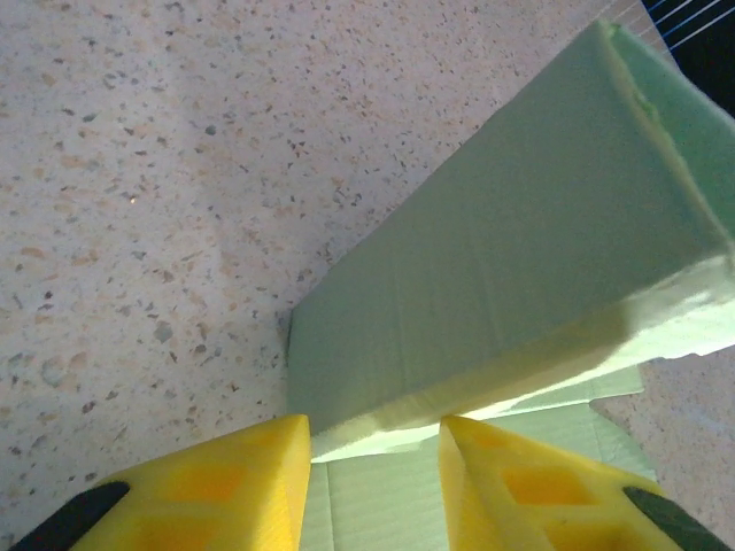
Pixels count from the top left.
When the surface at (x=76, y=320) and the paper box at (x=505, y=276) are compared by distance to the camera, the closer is the paper box at (x=505, y=276).
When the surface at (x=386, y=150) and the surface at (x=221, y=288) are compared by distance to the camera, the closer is the surface at (x=221, y=288).
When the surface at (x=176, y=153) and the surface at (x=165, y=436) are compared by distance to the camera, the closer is the surface at (x=165, y=436).
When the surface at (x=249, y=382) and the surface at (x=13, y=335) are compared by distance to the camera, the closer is the surface at (x=13, y=335).
